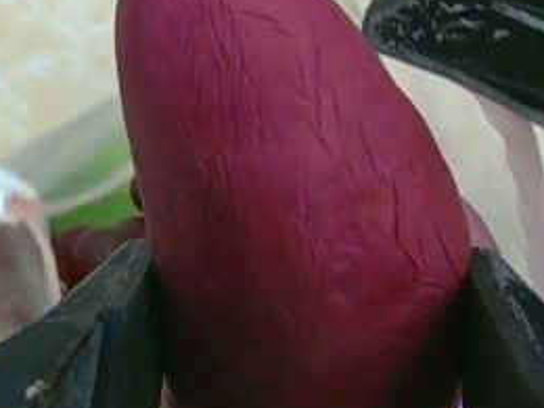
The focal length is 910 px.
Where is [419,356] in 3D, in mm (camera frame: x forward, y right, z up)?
(123, 20, -21)

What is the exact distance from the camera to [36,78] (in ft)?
1.750

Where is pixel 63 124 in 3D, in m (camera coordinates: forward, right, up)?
(0.524, -0.119, 0.046)

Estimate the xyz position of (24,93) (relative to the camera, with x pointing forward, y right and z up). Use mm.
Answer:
(528, -143, 65)

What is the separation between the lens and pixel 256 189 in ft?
0.374

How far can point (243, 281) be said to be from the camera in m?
0.117

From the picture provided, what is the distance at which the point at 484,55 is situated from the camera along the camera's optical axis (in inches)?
8.89

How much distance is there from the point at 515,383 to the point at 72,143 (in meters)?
0.435

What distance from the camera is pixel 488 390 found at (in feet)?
0.362

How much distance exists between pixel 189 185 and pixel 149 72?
0.016 m

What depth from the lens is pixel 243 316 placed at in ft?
0.391

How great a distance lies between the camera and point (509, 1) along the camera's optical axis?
21.4 centimetres

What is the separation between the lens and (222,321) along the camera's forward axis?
0.397 ft

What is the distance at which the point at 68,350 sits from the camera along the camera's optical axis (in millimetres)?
98
